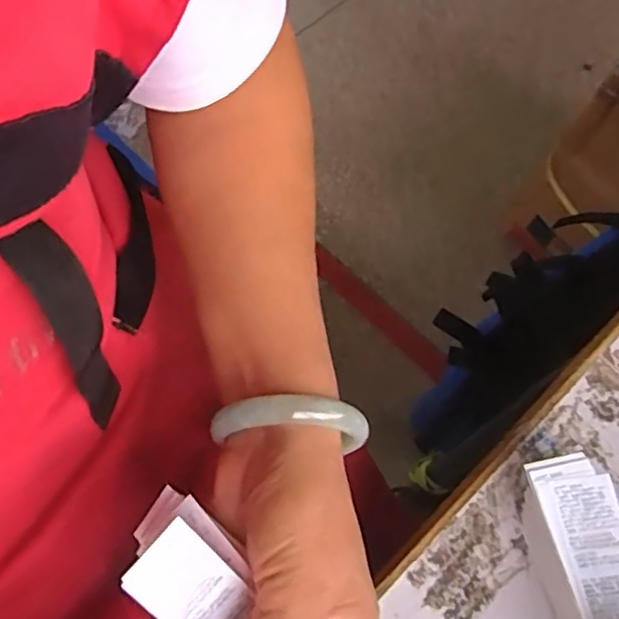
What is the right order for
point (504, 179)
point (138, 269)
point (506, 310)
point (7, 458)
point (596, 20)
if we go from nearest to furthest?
point (7, 458)
point (138, 269)
point (506, 310)
point (504, 179)
point (596, 20)

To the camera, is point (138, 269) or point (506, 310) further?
point (506, 310)

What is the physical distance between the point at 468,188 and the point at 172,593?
1.223 meters

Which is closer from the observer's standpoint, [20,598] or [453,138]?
[20,598]

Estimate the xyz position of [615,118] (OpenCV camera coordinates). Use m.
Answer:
(0.445, -0.279, 1.013)

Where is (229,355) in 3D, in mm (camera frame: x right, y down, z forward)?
(-38, 21, 296)

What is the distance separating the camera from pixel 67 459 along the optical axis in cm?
28.5

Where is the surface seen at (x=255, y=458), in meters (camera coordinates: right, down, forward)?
(-0.023, 0.063, 0.268)

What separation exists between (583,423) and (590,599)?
3.66 inches

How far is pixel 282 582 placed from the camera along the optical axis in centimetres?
23.5

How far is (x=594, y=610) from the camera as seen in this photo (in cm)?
29.0

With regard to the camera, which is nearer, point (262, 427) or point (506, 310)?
point (262, 427)

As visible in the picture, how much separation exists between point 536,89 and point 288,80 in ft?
4.196

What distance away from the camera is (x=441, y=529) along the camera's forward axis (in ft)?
1.051

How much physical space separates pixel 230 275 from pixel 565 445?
0.194 m

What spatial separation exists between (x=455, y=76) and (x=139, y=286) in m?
1.330

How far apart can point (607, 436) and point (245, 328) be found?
20.1 centimetres

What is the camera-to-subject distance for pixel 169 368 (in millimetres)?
340

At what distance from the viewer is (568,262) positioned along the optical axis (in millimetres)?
912

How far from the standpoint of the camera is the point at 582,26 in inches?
60.23

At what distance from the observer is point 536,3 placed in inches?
62.29

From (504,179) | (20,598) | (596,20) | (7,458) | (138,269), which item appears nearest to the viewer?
(7,458)

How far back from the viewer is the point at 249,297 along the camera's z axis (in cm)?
29.6
